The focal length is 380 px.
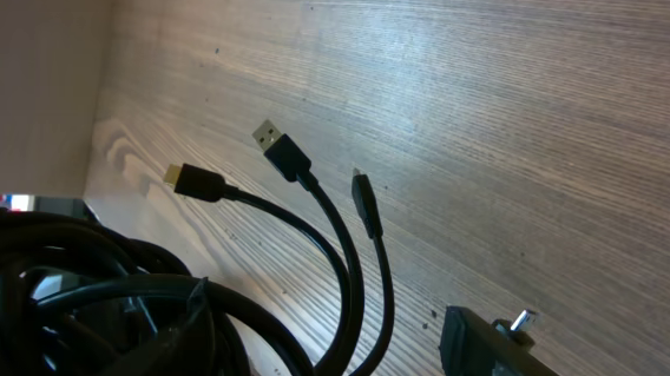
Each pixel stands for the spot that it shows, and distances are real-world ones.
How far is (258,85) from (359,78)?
16.2 centimetres

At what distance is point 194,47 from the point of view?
0.598 m

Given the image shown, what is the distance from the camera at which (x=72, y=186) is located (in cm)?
90.8

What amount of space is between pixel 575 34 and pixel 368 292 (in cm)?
27.2

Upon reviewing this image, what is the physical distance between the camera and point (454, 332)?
3.51 inches

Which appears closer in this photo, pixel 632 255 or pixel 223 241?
pixel 632 255

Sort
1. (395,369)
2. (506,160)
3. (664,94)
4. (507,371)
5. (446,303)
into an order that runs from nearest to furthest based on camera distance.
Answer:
(507,371) → (664,94) → (506,160) → (446,303) → (395,369)

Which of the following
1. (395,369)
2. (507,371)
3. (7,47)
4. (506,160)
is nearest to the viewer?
(507,371)

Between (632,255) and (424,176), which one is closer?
(632,255)

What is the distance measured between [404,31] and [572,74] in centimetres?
15.0

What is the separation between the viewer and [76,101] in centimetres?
85.0

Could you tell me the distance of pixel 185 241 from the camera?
1.976 feet

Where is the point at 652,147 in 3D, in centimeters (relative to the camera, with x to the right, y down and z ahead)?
(19.8, -2.5, 23.6)

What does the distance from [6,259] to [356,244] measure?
290 millimetres

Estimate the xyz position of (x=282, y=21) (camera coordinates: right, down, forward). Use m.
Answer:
(-0.064, -0.203, 0.463)

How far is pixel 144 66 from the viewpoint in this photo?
2.344ft

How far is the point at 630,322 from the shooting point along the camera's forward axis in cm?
24.2

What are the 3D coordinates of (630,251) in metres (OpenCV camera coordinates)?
(0.189, 0.041, 0.243)

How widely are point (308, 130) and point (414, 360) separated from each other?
0.257 m

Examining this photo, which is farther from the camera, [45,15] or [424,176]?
[45,15]

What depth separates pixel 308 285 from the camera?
0.428m

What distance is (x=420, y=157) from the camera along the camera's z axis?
0.340m

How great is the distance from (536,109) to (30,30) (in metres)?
0.922
